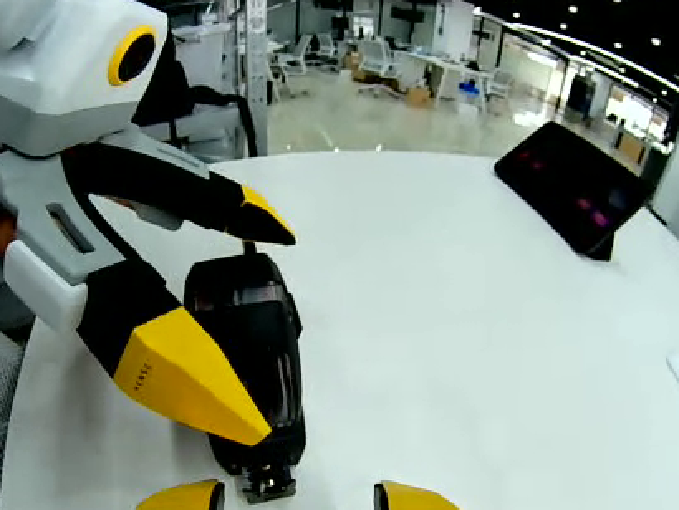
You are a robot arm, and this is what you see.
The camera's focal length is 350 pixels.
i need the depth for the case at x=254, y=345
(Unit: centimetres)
12.6
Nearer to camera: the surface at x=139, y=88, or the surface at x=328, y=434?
surface at x=139, y=88
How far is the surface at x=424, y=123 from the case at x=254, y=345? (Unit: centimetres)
375.5
